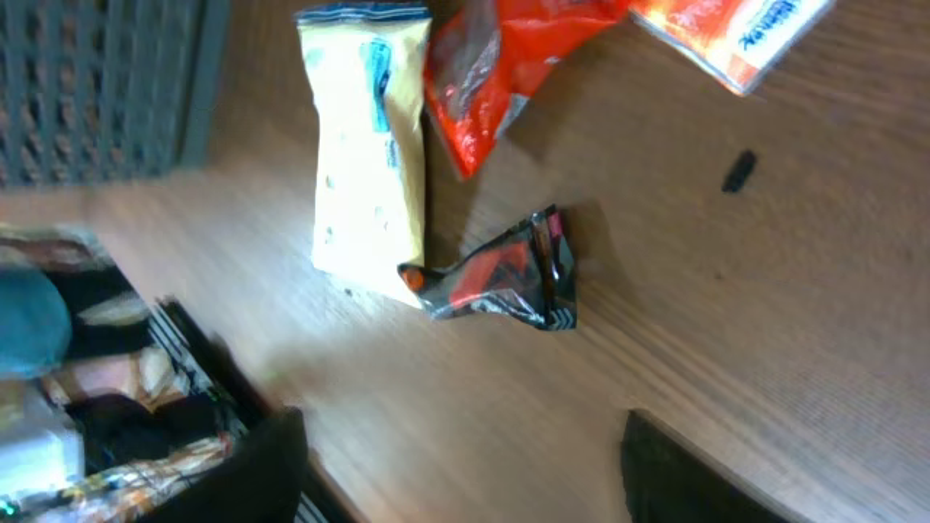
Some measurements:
Q: Is the gripper's horizontal pixel coordinate larger or smaller than the orange packet seen at (734, 31)'s, when x is measured from the right edge of the camera image?
A: larger
Q: A scanner reads this picture one horizontal line at a time, beginning with the bottom line. Which of the dark red-and-black packet seen at (502, 276) or the orange packet seen at (734, 31) does it reach first?
A: the dark red-and-black packet
Q: If a horizontal line sweeps up the photo from its bottom edge, which would it touch first, the dark red-and-black packet seen at (502, 276) or the orange packet seen at (734, 31)?
A: the dark red-and-black packet
Q: If I push the orange packet seen at (734, 31) from its right side, will it move away from the centre or toward the centre of the photo?
A: toward the centre
